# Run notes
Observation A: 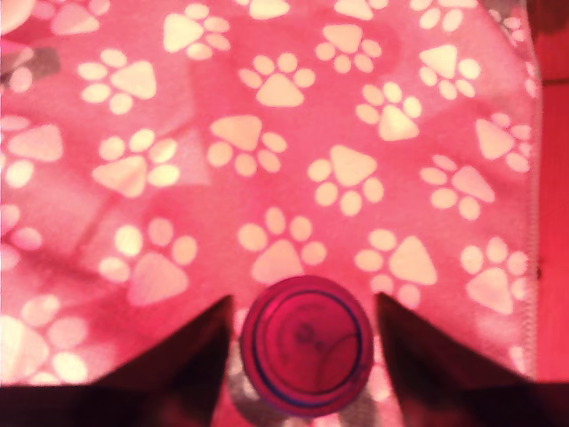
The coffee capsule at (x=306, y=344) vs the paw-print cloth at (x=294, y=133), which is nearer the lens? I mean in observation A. The coffee capsule
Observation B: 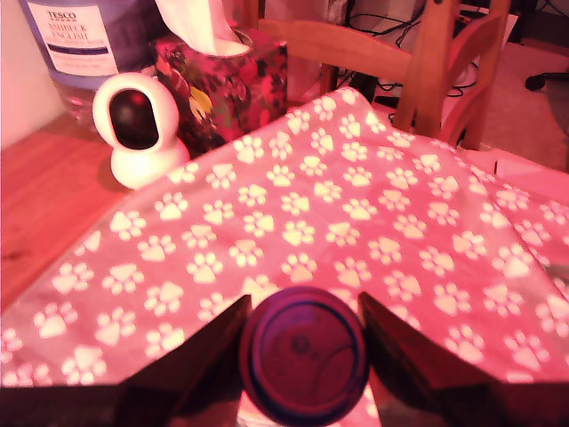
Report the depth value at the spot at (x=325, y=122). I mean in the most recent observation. 0.495 meters
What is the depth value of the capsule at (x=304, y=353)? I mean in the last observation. 0.106 meters
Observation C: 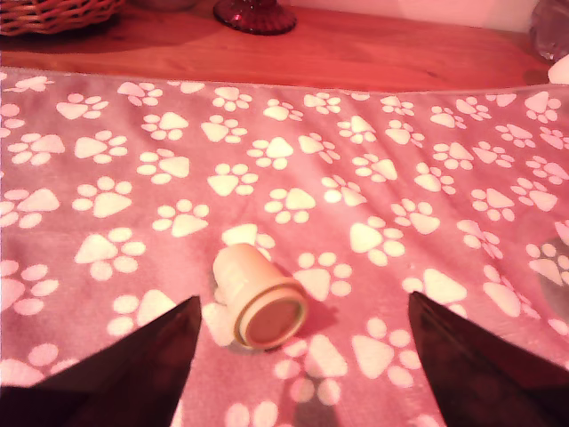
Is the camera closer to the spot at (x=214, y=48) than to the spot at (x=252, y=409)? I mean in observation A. No
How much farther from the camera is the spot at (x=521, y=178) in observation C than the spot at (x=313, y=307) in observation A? 0.194 meters
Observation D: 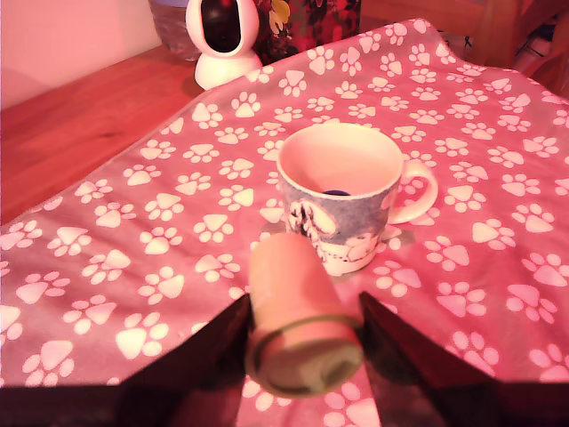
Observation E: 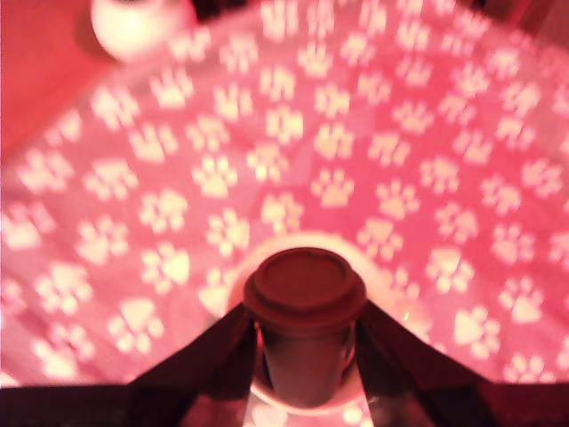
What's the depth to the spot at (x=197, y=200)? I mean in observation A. 0.156 meters
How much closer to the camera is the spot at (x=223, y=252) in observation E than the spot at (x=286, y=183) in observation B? 0.185 meters
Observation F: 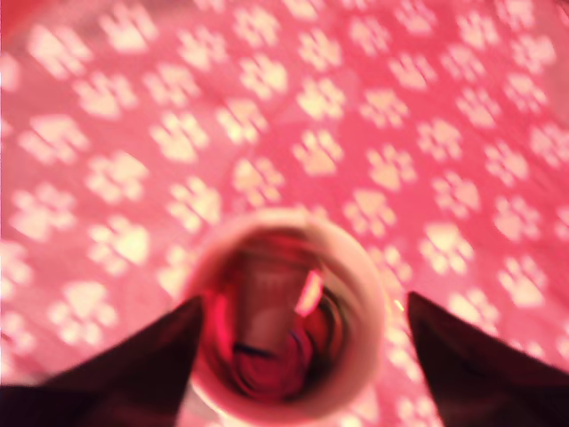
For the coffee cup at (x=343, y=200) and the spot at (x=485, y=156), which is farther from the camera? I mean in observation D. The spot at (x=485, y=156)
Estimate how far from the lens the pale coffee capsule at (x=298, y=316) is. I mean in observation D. 0.094 meters
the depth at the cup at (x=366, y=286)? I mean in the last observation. 0.167 meters
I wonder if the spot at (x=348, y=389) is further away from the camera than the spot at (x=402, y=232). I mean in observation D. No
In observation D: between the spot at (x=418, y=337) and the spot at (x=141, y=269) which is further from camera The spot at (x=141, y=269)
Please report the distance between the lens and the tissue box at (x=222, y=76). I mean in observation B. 0.385 meters
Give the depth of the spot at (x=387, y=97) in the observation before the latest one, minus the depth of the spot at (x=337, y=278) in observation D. 0.054 meters
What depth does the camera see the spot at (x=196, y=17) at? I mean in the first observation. 0.190 meters
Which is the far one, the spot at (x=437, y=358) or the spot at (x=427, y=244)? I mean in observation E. The spot at (x=427, y=244)
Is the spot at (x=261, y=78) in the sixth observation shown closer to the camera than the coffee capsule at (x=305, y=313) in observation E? No
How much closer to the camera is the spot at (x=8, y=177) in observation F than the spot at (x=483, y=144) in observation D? 0.175 meters
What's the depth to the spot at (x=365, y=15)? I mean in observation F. 0.303 meters
